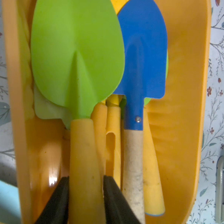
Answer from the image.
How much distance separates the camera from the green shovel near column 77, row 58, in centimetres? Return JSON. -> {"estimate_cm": 9}
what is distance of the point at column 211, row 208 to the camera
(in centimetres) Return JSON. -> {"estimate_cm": 34}
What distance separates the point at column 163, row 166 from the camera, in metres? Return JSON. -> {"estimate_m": 0.17}
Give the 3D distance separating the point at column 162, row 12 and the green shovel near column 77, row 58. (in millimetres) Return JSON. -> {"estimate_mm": 118}
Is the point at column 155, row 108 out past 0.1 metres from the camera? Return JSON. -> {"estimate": true}
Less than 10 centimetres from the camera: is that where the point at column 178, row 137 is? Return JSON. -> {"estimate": false}
